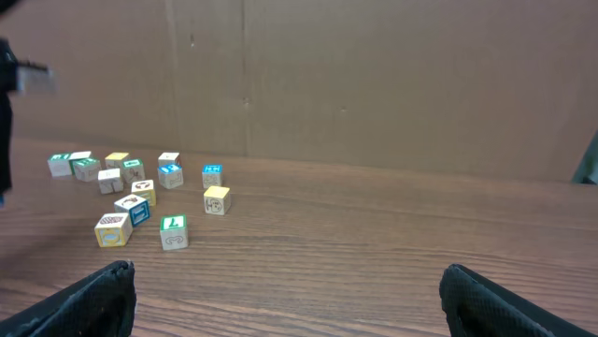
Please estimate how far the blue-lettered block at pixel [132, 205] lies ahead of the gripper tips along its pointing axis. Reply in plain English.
Along where the gripper points, the separation between its tips and the blue-lettered block at pixel [132, 205] is 276mm.
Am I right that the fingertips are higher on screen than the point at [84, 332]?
Yes.
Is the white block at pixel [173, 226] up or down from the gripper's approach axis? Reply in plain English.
In the tool frame, pointing straight at the white block at pixel [173, 226] requires the gripper to move down.
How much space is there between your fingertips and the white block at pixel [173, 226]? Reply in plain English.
Measured at the fingertips, my distance to the white block at pixel [173, 226] is 315mm.
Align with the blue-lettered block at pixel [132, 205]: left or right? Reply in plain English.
To line up with the blue-lettered block at pixel [132, 205], the gripper must shift left.
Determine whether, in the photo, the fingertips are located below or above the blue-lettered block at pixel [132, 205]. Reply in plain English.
In the photo, the fingertips are below the blue-lettered block at pixel [132, 205].
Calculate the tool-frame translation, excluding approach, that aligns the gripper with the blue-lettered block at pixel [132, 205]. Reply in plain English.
To line the gripper up with the blue-lettered block at pixel [132, 205] in its own frame, it should move 224mm to the left and 145mm down.
